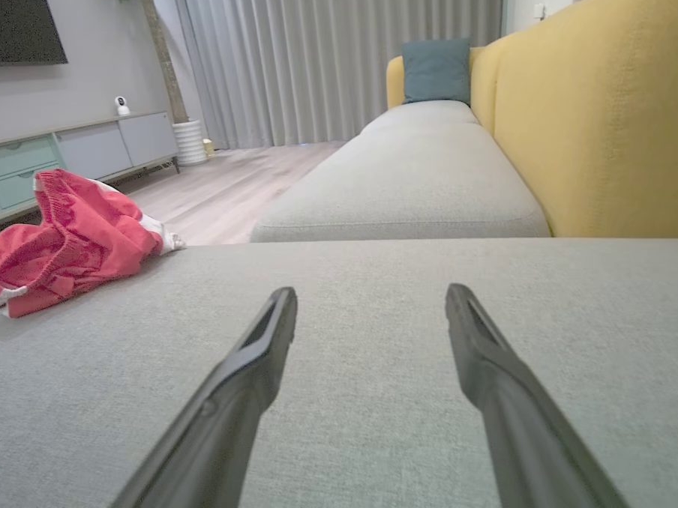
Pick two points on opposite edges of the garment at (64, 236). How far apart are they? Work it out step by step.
Actual size ≈ 15.3 cm
Edge pixels: (39, 172), (86, 292)
Apparent size = √((86 - 39)² + (292 - 172)²) = 129 px
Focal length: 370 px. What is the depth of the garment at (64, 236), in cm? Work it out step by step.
Depth = focal length × actual size / apparent size = 370 × 15.3 / 129 = 43.9 cm
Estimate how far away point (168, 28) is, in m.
3.40
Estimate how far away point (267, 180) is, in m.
2.53
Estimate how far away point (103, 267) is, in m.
0.42
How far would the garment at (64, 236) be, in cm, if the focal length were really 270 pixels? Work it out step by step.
Depth = focal length × actual size / apparent size = 270 × 15.3 / 129 = 32.0 cm
